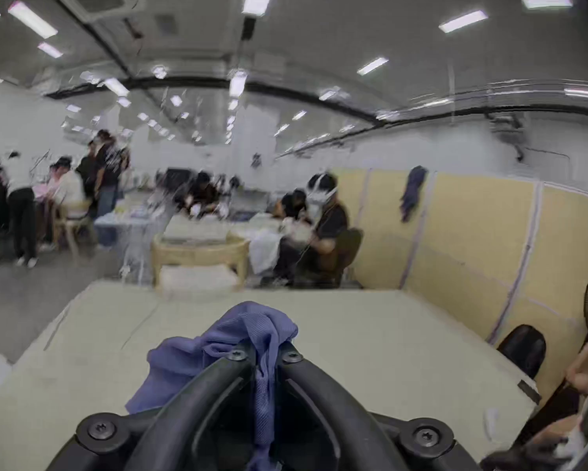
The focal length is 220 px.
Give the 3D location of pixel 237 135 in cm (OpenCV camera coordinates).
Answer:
(-159.9, -295.2, 598.1)

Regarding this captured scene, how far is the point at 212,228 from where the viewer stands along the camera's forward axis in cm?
226.5

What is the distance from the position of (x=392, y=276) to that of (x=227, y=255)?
1688mm

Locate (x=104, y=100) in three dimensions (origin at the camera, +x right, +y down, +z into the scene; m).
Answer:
(-5.595, -4.272, 4.283)

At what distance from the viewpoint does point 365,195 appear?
2.659 metres

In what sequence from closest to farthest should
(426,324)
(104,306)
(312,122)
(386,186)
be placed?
(104,306)
(426,324)
(386,186)
(312,122)

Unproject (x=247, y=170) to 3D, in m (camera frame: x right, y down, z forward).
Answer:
(-1.331, -1.907, 6.258)

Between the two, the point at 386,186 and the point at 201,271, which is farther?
the point at 386,186

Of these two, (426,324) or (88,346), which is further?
(426,324)

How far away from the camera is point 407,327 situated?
97.8 centimetres

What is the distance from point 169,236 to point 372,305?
1.718 meters

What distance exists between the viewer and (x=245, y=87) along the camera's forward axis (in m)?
5.128

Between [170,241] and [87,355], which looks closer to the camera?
[87,355]

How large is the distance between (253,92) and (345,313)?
6186 millimetres

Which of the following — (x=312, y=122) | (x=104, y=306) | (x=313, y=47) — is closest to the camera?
(x=104, y=306)

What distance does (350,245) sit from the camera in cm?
177.4

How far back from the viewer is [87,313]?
605 millimetres

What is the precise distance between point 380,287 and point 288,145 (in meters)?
5.777

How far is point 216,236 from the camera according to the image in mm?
2011

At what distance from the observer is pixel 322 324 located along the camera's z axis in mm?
931

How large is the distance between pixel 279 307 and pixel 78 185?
3.055m

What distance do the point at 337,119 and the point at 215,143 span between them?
4.214 metres

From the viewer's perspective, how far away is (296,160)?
266.51 inches
